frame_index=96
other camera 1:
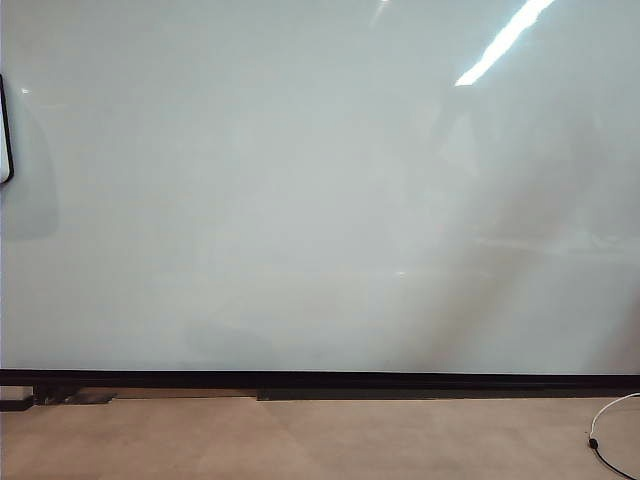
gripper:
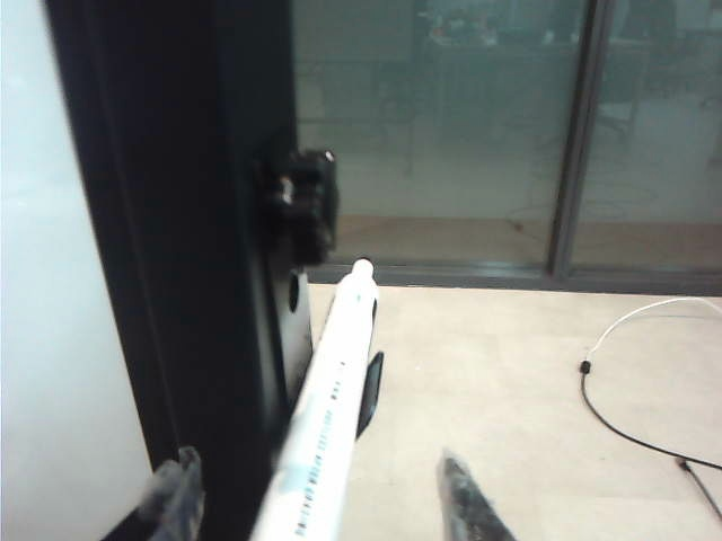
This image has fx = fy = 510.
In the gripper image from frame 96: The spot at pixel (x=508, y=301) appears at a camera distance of 178 centimetres.
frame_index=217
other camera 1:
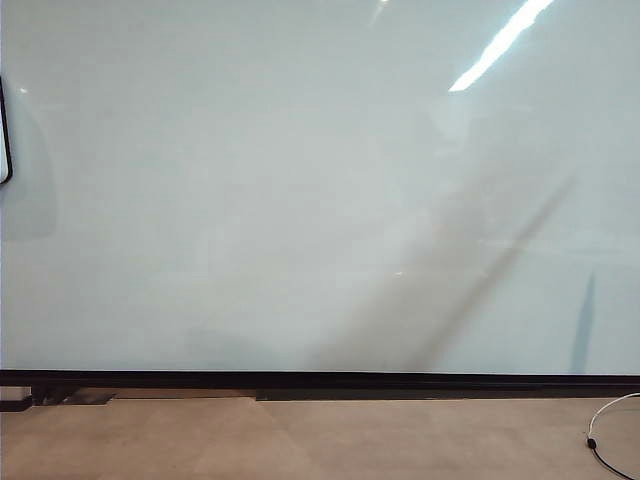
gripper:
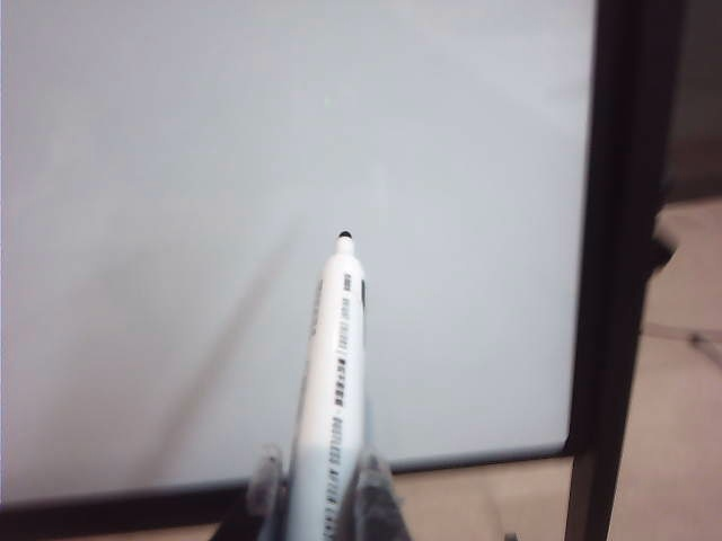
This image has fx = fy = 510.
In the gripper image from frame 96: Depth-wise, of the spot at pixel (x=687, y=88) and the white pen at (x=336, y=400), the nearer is the white pen at (x=336, y=400).
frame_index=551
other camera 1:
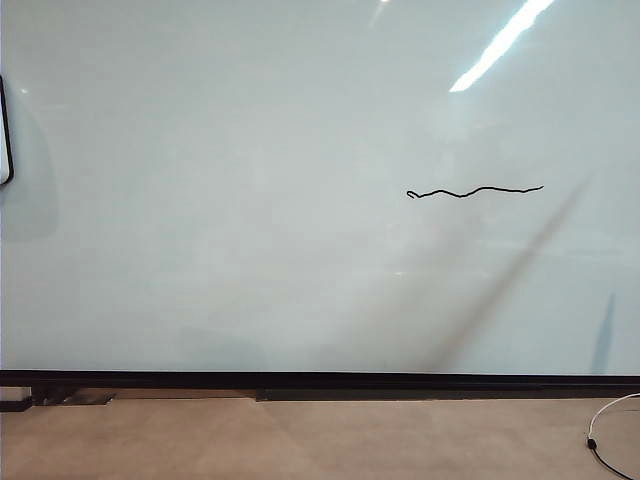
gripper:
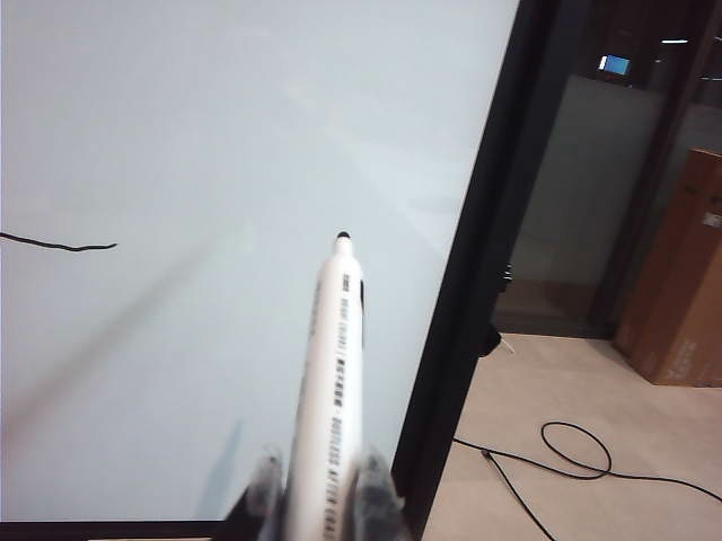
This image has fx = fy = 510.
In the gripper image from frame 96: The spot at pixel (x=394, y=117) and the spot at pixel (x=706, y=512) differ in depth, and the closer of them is the spot at pixel (x=706, y=512).
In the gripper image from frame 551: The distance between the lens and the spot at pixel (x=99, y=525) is 38 centimetres.
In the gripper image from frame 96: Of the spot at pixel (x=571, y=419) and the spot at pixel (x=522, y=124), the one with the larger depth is the spot at pixel (x=522, y=124).
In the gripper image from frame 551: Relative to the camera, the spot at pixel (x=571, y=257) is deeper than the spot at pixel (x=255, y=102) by 220 centimetres.
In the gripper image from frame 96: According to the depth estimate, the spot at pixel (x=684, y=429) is 127 centimetres from the camera.
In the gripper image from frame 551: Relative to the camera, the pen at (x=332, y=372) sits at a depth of 12 centimetres.
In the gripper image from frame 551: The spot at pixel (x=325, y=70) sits 29 centimetres from the camera.
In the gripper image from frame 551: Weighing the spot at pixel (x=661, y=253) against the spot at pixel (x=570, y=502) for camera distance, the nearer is the spot at pixel (x=570, y=502).
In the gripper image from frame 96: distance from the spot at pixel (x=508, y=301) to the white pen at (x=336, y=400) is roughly 174 centimetres
